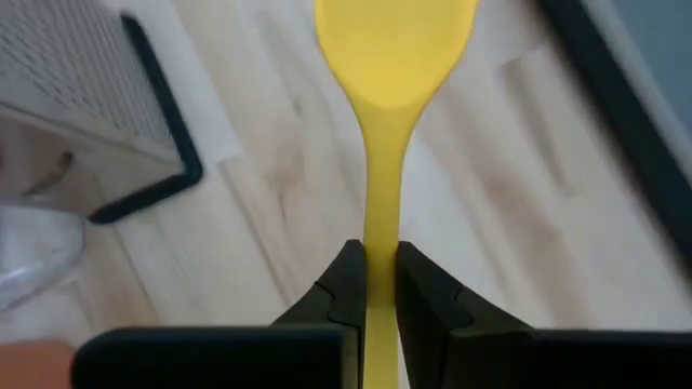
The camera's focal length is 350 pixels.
What's the camera's distance to the yellow spoon located at (394, 43)? Measure in centimeters. Write numbers in words.

nine centimetres

depth of pixel (398, 17)
Measure in centimeters. Write numbers in words.

nine centimetres

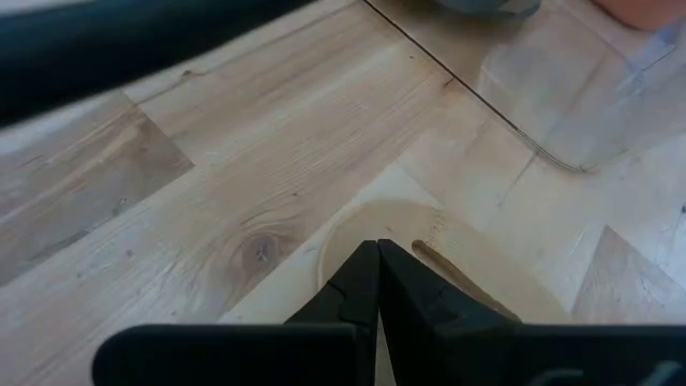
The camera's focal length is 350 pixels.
What's the camera's distance to the wooden spoon located at (430, 241)? Measure in centimeters. Write numbers in words.

thirteen centimetres

depth of pixel (401, 34)
Measure in centimeters. Write numbers in words.

seventeen centimetres

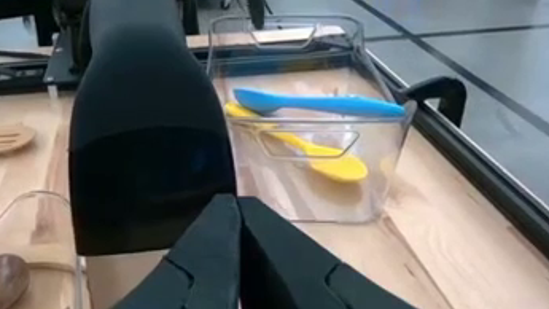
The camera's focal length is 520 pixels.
What's the camera's distance to the blue spoon located at (317, 101)? Measure in centimeters. Write numbers in words.

forty-nine centimetres

depth of pixel (231, 249)
Measure in centimeters. Write numbers in words.

eight centimetres

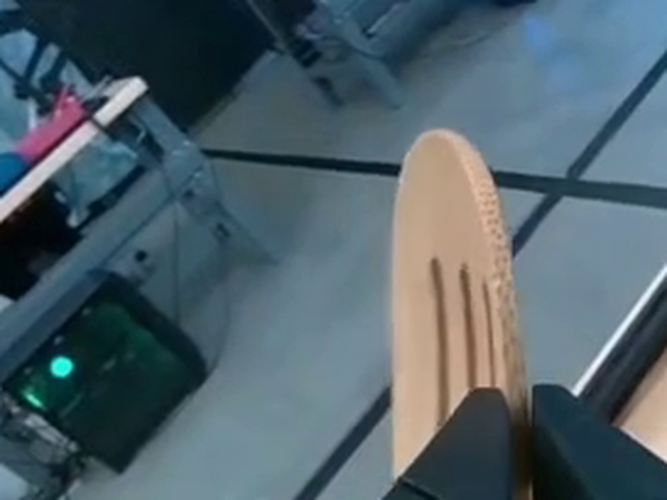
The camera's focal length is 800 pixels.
What's the camera's distance to pixel (185, 177)? Measure in centimeters. Write numbers in words.

three hundred twenty-five centimetres

depth of the workbench located at (101, 170)
Measure in centimeters. Write numbers in words.

three hundred thirty-five centimetres

